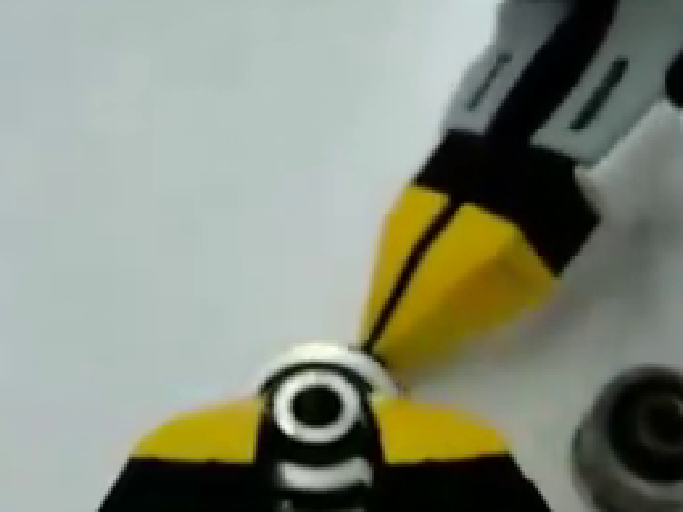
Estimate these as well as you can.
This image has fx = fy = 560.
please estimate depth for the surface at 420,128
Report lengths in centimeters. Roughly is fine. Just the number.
25
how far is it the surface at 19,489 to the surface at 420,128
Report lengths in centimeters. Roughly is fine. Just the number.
22
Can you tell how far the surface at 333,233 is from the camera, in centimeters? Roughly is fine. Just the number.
20
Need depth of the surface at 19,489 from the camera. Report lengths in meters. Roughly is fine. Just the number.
0.13
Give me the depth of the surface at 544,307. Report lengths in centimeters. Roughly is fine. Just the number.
18
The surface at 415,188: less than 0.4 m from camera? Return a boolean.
true
